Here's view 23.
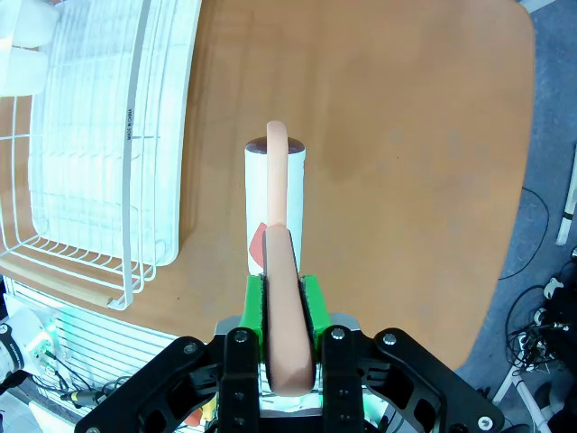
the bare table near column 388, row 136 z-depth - 16 inches
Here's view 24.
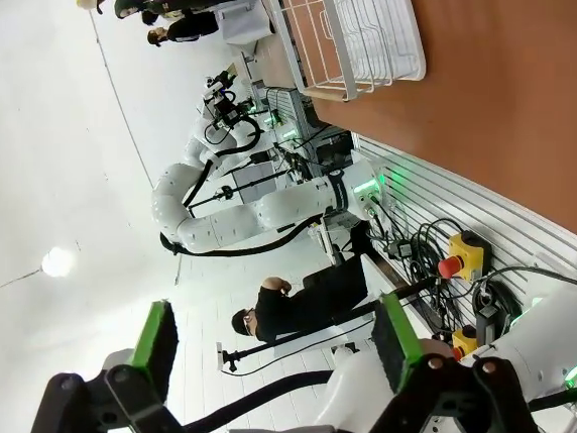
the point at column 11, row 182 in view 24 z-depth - 161 inches
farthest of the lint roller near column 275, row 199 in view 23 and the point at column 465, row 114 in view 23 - the point at column 465, row 114 in view 23
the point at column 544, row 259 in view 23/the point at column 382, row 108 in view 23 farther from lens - the point at column 544, row 259 in view 23
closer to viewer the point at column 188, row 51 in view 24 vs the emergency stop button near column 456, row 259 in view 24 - the emergency stop button near column 456, row 259 in view 24
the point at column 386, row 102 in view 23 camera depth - 15 inches
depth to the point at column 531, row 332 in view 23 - 52 inches
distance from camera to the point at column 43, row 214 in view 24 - 172 inches
